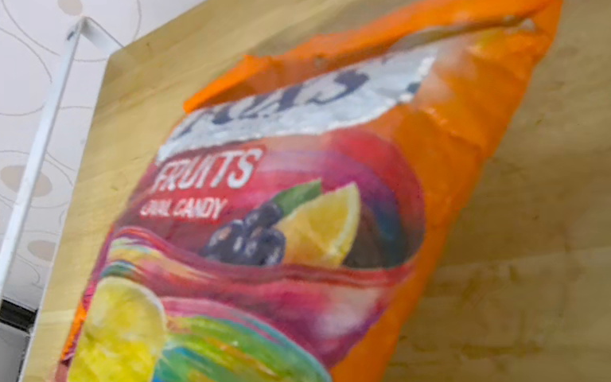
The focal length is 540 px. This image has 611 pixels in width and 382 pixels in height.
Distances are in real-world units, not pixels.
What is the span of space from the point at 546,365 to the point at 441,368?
0.82 inches

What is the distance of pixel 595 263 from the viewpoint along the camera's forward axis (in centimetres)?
12.3

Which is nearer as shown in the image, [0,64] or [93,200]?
[93,200]

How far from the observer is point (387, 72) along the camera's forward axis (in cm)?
11.7

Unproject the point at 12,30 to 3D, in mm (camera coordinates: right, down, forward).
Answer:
(-235, -119, 419)

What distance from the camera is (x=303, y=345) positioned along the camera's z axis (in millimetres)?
89

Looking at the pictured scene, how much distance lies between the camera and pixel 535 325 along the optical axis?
0.122 metres

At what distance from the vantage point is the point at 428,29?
0.123 meters

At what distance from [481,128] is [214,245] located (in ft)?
0.177

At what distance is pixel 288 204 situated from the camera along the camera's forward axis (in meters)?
0.104

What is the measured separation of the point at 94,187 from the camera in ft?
0.797

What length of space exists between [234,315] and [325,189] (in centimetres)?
2.8

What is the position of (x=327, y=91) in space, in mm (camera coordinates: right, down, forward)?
(3, -18, 121)

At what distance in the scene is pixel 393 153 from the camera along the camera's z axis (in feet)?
0.344

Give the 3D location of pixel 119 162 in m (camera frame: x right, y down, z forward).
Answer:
(-0.086, -0.012, 0.241)

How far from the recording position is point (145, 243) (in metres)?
0.111

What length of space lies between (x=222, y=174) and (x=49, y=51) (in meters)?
0.390

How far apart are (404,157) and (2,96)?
479 millimetres
